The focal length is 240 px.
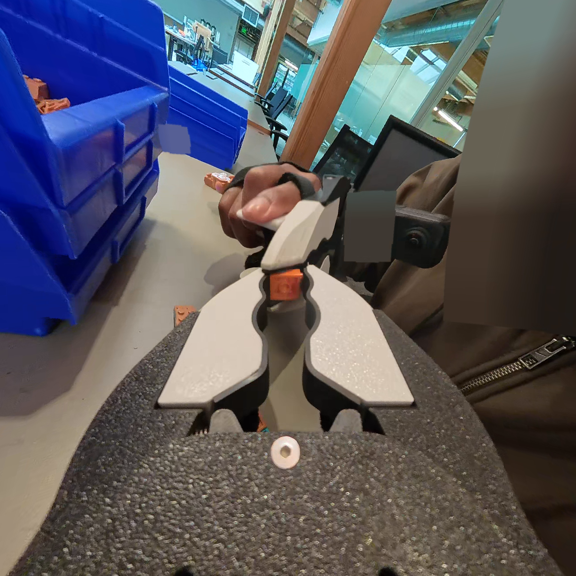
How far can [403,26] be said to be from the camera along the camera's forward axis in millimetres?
3840

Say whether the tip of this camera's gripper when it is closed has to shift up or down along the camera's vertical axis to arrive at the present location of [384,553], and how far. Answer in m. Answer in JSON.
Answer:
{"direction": "down", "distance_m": 0.051}

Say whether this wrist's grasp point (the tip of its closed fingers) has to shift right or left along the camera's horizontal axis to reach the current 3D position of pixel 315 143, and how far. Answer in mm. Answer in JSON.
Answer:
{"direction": "right", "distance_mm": 170}

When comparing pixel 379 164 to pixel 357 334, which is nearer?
pixel 357 334

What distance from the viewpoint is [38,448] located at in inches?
4.70

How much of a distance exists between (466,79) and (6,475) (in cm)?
538.6

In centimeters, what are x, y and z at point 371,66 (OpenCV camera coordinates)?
(123.8, -326.8, 356.9)

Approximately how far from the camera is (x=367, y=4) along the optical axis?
1.14 meters

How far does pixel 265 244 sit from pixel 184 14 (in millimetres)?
6940

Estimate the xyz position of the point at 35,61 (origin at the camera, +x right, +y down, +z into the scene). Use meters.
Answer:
(-0.207, -0.186, 0.198)

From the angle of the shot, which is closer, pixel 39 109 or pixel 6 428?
pixel 6 428

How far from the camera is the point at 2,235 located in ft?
0.32

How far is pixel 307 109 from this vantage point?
1.40 metres

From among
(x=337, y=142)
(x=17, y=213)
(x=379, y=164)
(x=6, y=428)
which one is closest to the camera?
(x=17, y=213)

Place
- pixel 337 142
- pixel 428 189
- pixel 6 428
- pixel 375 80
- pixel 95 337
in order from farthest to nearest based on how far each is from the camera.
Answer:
pixel 375 80, pixel 337 142, pixel 428 189, pixel 95 337, pixel 6 428

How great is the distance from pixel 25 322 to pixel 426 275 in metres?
0.35

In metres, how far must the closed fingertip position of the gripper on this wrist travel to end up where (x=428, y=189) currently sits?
0.29

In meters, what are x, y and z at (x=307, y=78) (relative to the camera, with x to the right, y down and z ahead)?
(0.373, -4.105, 4.728)

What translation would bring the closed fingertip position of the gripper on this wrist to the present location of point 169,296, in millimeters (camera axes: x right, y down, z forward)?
(-107, 17, 75)

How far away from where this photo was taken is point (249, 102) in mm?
2187

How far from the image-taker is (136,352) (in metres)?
0.17

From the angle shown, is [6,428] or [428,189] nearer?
[6,428]

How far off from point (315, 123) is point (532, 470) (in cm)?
168.0

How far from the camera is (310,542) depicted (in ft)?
0.13

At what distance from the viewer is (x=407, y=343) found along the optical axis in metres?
0.08

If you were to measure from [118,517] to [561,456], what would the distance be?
0.26m
